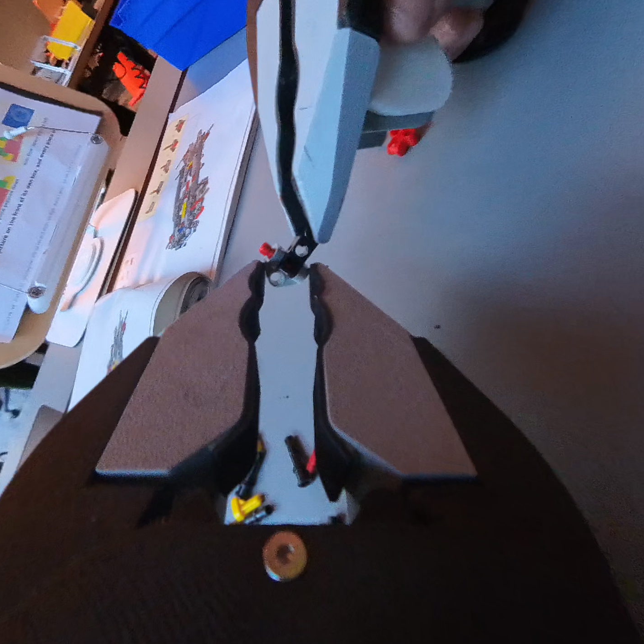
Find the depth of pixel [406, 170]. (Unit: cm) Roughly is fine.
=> 20 cm
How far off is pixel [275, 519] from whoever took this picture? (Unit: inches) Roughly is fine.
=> 7 in
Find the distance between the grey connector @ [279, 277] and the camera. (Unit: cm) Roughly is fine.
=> 14 cm
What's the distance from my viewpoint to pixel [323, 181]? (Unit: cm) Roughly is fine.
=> 12 cm
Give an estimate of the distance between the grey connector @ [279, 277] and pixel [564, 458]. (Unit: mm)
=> 111 mm
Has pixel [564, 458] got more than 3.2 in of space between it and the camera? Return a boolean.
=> true
